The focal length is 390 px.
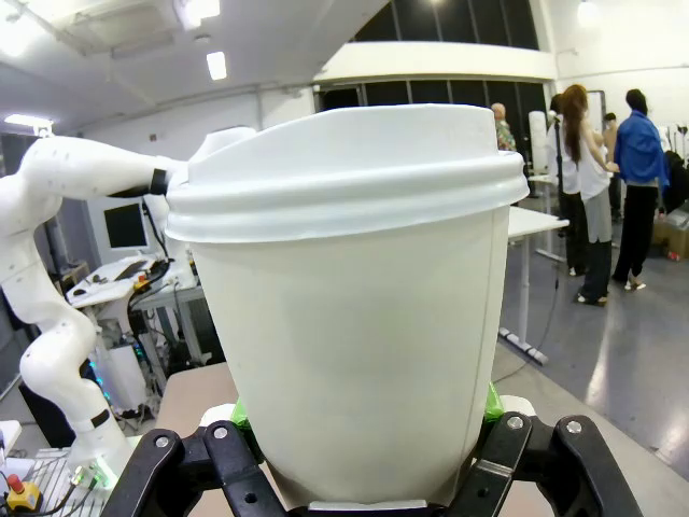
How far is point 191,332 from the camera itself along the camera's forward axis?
2.26 meters

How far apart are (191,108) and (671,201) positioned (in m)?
6.89

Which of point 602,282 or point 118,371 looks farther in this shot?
point 602,282

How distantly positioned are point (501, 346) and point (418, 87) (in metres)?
5.17

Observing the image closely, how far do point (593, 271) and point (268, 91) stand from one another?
5.40 metres

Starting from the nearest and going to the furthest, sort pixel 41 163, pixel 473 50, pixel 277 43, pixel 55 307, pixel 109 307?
pixel 41 163 < pixel 55 307 < pixel 109 307 < pixel 277 43 < pixel 473 50

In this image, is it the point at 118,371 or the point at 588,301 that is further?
the point at 588,301

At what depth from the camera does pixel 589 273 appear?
8.943 ft

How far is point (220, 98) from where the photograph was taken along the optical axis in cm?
574.6

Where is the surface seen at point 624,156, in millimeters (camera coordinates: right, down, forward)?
(2388, -952, 2639)

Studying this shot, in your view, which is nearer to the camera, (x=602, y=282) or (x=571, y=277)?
(x=602, y=282)

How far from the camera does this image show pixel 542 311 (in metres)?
2.66

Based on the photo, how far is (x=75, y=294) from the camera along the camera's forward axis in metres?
2.19

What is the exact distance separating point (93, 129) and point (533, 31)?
8.16 metres

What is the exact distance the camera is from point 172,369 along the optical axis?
2358 millimetres

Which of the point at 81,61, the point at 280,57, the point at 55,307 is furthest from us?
the point at 280,57

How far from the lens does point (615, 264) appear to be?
10.851 ft

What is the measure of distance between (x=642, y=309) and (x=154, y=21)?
13.978 feet

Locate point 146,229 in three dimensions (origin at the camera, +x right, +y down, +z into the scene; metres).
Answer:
(-1.487, -0.289, 2.684)

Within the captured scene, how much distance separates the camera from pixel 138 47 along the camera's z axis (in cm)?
271.8

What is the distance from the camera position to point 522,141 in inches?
258.62

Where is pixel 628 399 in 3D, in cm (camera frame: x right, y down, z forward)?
(146.2, 67.3, 156.5)

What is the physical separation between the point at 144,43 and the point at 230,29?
0.80 m
